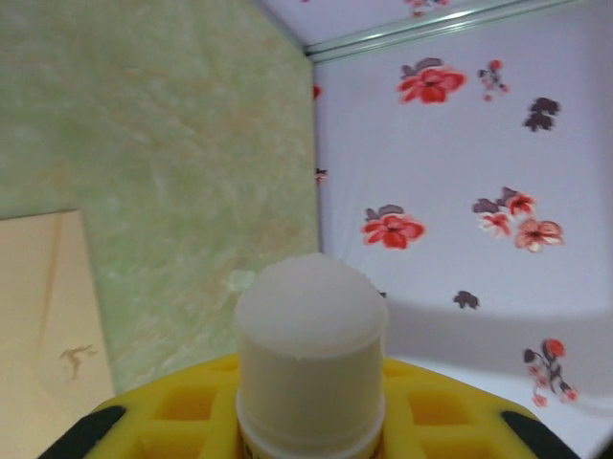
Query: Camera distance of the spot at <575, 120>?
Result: About 0.599 metres.
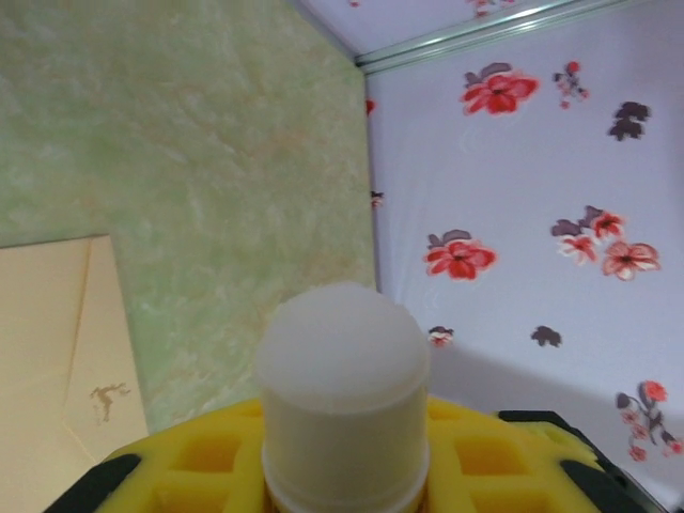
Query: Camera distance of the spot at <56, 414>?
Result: About 0.259 metres.
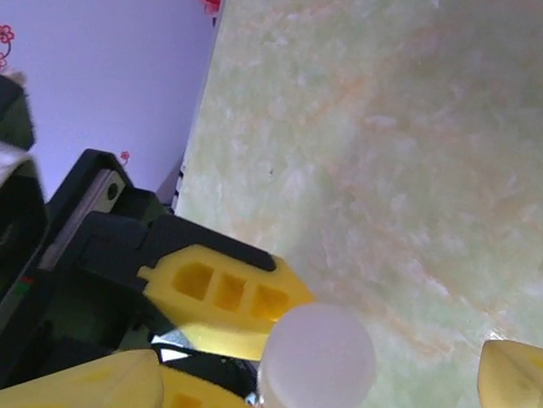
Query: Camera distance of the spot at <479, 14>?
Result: About 0.269 metres.
